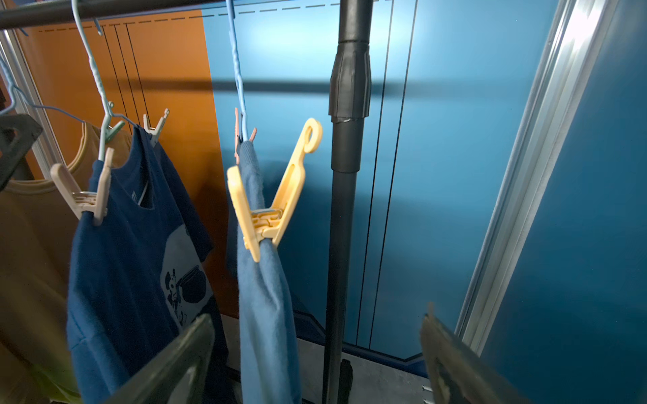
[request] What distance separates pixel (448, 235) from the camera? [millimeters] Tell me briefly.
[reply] I'd say 455 mm.
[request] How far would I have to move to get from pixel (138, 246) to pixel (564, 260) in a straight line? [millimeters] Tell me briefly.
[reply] It's about 530 mm.
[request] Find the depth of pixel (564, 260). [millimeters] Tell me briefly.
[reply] Estimated at 293 mm.
